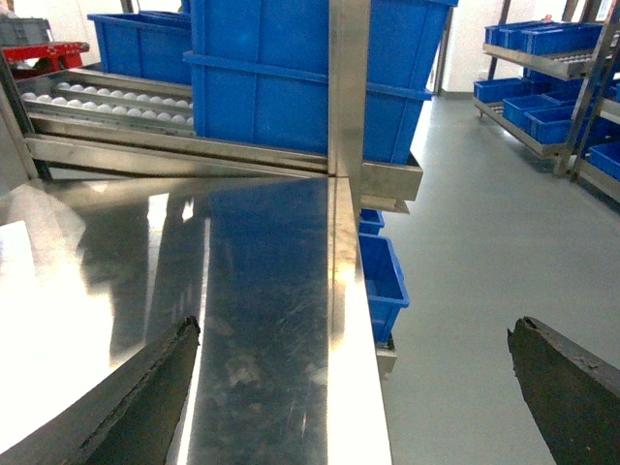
- Is the surface at (159, 369) less than 100 mm away from where the picture was taken?
- Yep.
- Compared with the surface at (113, 188), is the surface at (221, 303) closer to the camera?
- Yep.
- Can you see whether the surface at (542, 377) or the surface at (310, 349) is farther from the camera?
- The surface at (310, 349).
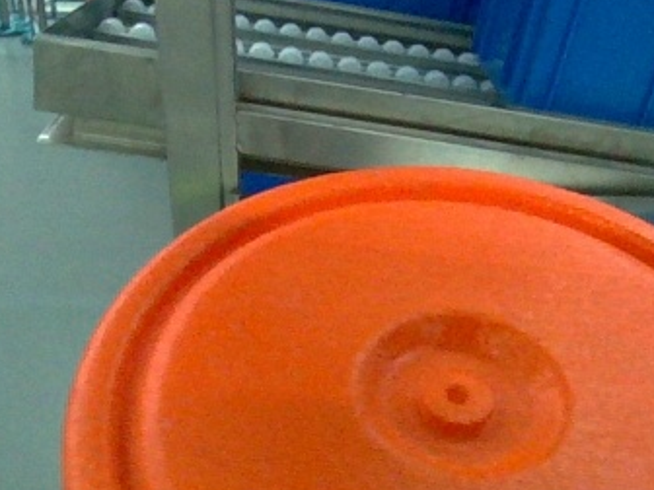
- Is the surface at (98, 111) less than 1000 mm away from where the picture was taken?
- Yep.
- Compared with the surface at (579, 139), is the surface at (333, 2) closer to the camera?
- Nope.
- Can you see whether the surface at (265, 160) or the surface at (150, 477) is farther from the camera?
- The surface at (265, 160).
